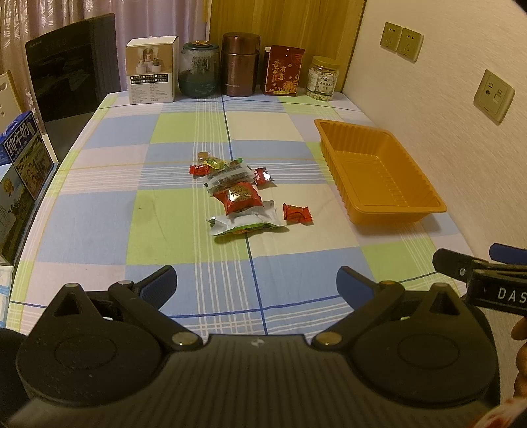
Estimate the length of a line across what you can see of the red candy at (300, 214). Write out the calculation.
Actual size: about 4.6 cm
Edges: (283, 212), (311, 216)
Size in pixels = sqrt((311 - 283)^2 + (216 - 212)^2) = 28 px
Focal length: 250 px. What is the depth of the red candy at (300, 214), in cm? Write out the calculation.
Distance from the camera = focal length * actual size / size in pixels = 250 * 4.6 / 28 = 41.1 cm
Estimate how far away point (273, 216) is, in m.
0.38
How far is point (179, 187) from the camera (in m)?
0.41
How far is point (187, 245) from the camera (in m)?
0.33
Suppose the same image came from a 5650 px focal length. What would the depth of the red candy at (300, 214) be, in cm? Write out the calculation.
Distance from the camera = focal length * actual size / size in pixels = 5650 * 4.6 / 28 = 928.2 cm
